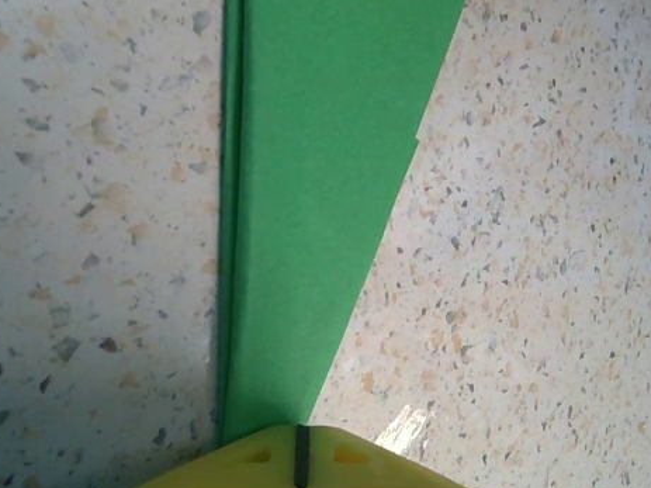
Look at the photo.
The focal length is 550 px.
| camera-to-spot at pixel <153, 411> distance | 8cm. |
| camera-to-spot at pixel <243, 16> distance | 9cm. |
| camera-to-spot at pixel <288, 206> distance | 9cm. |
| camera-to-spot at pixel <498, 78> distance | 13cm. |
| camera-to-spot at pixel <537, 208> distance | 14cm. |
| camera-to-spot at pixel <21, 87> distance | 7cm. |
| depth reading for the spot at pixel <392, 44> | 10cm. |
